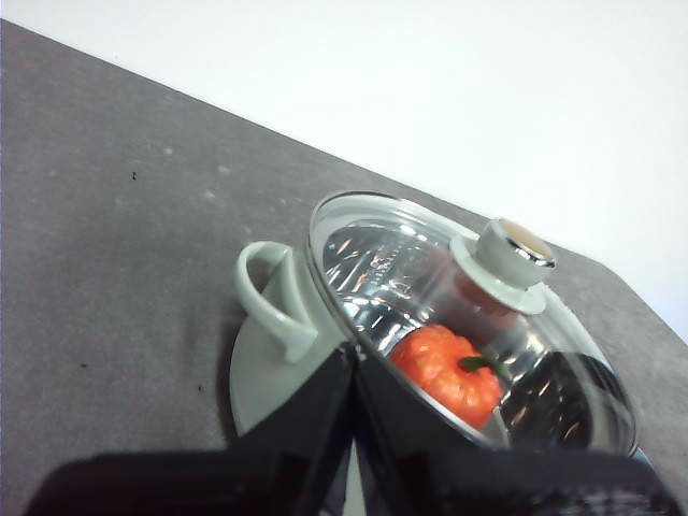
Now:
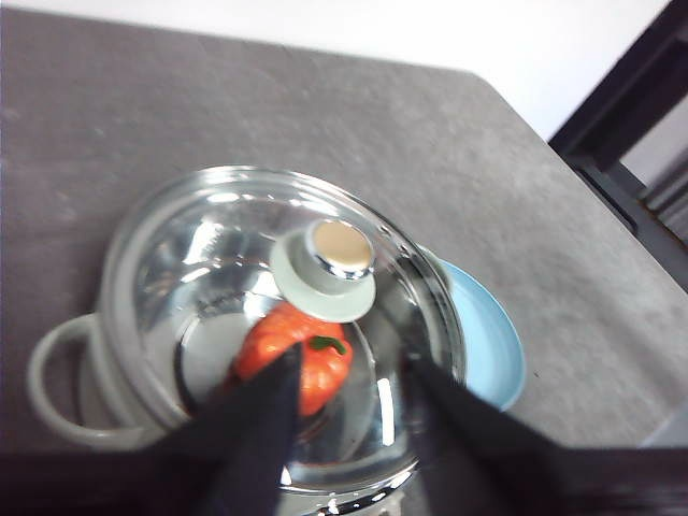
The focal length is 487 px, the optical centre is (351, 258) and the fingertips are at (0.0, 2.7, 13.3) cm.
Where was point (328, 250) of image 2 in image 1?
[514, 238]
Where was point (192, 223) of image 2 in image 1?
[373, 238]
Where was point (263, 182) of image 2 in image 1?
[435, 225]
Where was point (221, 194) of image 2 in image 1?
[401, 223]
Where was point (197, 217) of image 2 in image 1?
[379, 235]
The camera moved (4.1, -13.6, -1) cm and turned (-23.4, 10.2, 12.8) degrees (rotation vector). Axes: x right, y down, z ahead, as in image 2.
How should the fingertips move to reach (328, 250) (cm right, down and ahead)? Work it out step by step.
In image 1: (514, 238)
Lens distortion: small
Without the rotation = (514, 238) rotated by (23.4, -10.2, -12.8) degrees = (403, 0)
Parallax in y = 0 - 250 = -250 px
Pixels from centre = 0 - 258 = -258 px
Depth = (focal length * move down - pixels from centre * move ahead) / parallax = (487 * (-13.6) - (-258) * (-1)) / (-250) = (-6623.2 - 258) / (-250) = -6881.2 / (-250) = 27.5 cm
Right of the camera = (x - centre x) * depth / focal length = (328 - 351) * 27.5 / 487 = -1.3 cm
Down from the camera = (y - centre y) * depth / focal length = (250 - 258) * 27.5 / 487 = -0.5 cm
Offset = (right, down, depth) - fingertips = (-1.3, -0.5, 27.5) - (0.0, 2.7, 13.3) = (-1.3, -3.2, 14.2) cm
Between the fingers? no
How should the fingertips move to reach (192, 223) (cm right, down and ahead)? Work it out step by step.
In image 1: (373, 238)
Lens distortion: small
Without the rotation = (373, 238) rotated by (23.4, -10.2, -12.8) degrees = (253, 28)
Parallax in y = 28 - 223 = -195 px
Pixels from centre = 28 - 258 = -230 px
Depth = (focal length * move down - pixels from centre * move ahead) / parallax = (487 * (-13.6) - (-230) * (-1)) / (-195) = (-6623.2 - 230) / (-195) = -6853.2 / (-195) = 35.1 cm
Right of the camera = (x - centre x) * depth / focal length = (192 - 351) * 35.1 / 487 = -11.5 cm
Down from the camera = (y - centre y) * depth / focal length = (223 - 258) * 35.1 / 487 = -2.5 cm
Offset = (right, down, depth) - fingertips = (-11.5, -2.5, 35.1) - (0.0, 2.7, 13.3) = (-11.5, -5.2, 21.8) cm
Between the fingers? no
